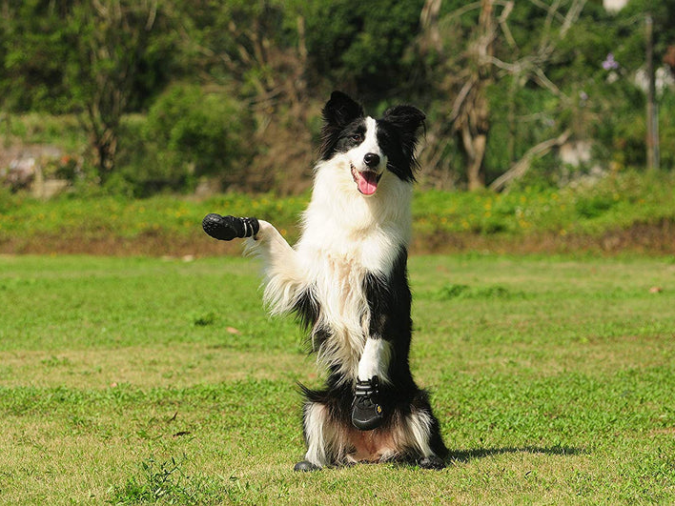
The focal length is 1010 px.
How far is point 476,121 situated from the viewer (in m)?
28.5

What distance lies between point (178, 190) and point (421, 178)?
6.84m

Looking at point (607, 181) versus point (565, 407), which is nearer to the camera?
point (565, 407)

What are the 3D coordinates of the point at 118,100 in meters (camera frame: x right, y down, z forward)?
(-6.06, -4.22, 28.05)

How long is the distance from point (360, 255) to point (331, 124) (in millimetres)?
760

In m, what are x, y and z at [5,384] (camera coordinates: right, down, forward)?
(-2.57, 1.02, 7.86)

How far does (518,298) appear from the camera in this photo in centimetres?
1330

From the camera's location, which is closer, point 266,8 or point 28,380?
point 28,380

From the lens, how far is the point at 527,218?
802 inches

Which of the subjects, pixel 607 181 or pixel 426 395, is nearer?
pixel 426 395

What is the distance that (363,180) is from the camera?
5186 millimetres

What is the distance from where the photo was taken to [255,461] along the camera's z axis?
5.54 metres

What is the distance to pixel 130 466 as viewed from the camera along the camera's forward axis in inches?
213

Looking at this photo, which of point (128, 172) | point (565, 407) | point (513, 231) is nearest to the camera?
point (565, 407)

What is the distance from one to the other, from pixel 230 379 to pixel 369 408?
3.36 metres

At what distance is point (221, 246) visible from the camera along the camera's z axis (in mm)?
20228

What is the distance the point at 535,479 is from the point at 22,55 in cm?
2381

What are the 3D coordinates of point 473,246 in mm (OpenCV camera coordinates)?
(2667, -131, 19817)

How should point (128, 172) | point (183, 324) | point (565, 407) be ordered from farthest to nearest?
point (128, 172)
point (183, 324)
point (565, 407)

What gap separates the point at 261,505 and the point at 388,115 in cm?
217

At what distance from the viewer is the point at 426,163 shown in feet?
94.0

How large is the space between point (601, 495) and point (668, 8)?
42.0 metres

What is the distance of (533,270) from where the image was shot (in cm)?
1703
